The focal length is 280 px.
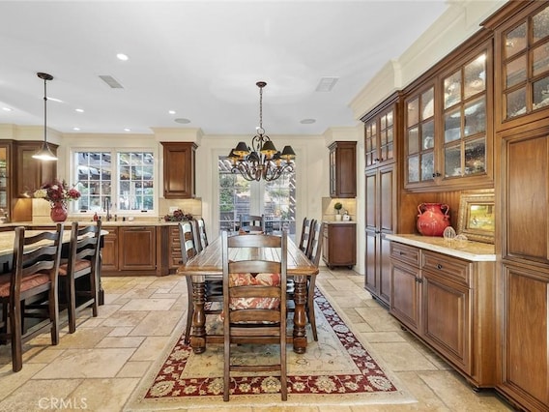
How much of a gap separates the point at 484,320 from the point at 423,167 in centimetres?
147

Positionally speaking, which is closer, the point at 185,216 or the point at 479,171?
the point at 479,171

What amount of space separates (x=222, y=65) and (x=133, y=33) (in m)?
0.90

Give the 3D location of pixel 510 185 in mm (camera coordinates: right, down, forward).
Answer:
(1474, -130, 1790)

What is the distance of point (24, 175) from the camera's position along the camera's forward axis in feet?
16.9

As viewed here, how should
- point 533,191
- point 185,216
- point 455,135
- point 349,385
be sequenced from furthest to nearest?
point 185,216 > point 455,135 > point 349,385 > point 533,191

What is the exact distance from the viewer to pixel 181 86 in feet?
11.6

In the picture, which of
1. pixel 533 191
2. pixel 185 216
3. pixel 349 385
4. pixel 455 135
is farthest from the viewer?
pixel 185 216

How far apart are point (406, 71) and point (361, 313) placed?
276 centimetres

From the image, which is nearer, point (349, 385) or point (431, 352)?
point (349, 385)

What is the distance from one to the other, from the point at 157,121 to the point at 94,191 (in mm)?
2342

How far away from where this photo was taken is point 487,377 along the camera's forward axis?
75.3 inches

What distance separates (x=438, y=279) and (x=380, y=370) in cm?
86

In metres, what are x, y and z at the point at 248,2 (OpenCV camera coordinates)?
(-0.20, -1.55, 2.08)

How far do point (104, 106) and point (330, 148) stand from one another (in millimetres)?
4208

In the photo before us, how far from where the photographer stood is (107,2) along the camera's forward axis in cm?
204

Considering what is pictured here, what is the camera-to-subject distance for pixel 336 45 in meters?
2.68

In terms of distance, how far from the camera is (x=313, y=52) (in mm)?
2783

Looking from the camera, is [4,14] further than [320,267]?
No

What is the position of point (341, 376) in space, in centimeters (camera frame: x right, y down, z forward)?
(50, 128, 209)

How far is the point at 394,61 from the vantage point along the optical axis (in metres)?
3.02

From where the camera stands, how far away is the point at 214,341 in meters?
2.22

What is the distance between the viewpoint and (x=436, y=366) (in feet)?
7.48
